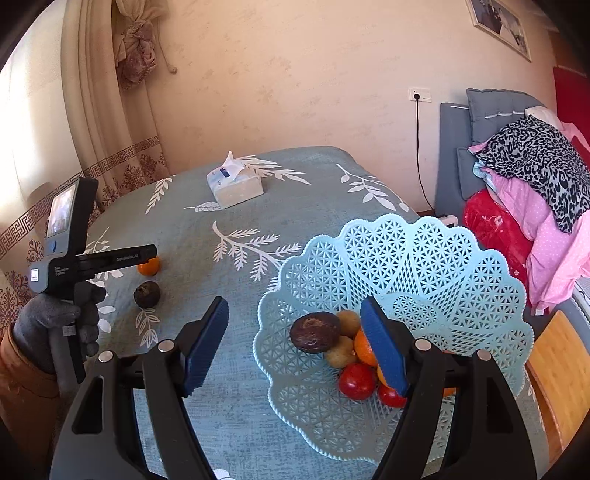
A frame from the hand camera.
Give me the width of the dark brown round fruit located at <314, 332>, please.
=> 0.04 meters
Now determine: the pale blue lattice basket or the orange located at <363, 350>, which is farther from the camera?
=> the pale blue lattice basket
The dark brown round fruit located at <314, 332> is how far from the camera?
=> 0.15 meters
